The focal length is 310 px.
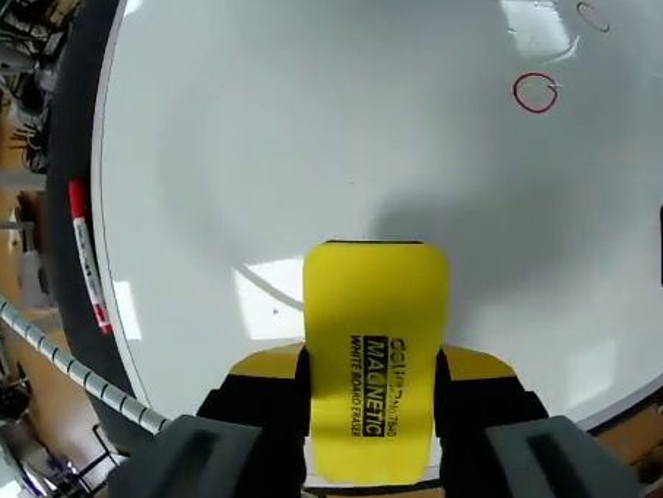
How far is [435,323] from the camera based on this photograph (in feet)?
0.308

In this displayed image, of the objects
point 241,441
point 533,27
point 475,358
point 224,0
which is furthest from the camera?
point 224,0

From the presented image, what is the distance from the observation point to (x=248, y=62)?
0.582ft

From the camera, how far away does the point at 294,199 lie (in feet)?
0.590

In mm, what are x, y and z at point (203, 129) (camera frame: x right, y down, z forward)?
(-90, -79, 187)

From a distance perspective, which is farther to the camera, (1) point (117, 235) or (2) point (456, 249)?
(1) point (117, 235)

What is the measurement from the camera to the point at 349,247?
0.320 feet

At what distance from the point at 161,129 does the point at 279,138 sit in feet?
0.334

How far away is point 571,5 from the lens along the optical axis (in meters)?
0.126

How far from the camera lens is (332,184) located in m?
0.175

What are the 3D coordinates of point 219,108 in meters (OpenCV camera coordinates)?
(-0.079, -0.092, 0.184)

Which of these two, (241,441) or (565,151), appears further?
(565,151)

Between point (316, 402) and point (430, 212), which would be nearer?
point (316, 402)

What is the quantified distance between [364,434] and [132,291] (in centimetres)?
20.9

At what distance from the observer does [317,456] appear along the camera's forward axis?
0.102 meters

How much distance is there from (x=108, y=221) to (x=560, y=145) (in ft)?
1.129

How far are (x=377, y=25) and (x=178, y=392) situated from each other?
0.311 metres

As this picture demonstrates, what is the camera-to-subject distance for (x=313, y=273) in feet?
0.326

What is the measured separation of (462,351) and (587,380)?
0.171 metres

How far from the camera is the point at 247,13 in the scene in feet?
0.573

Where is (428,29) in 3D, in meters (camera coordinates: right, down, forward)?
(0.059, -0.141, 0.154)

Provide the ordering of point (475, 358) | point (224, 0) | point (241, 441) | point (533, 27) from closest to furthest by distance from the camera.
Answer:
point (241, 441), point (475, 358), point (533, 27), point (224, 0)

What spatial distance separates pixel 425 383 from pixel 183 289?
0.174 metres
